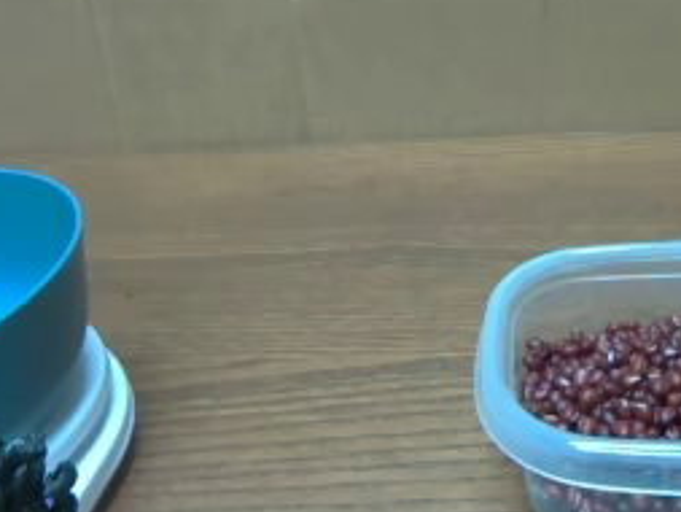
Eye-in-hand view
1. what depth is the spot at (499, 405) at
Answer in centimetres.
27.2 cm, roughly.
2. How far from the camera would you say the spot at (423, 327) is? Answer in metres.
0.433 m, roughly.
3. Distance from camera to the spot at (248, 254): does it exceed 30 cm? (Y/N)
Y.
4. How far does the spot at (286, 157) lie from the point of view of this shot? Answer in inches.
Around 24.8 in.
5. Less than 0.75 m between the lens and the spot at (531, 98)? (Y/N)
Y.
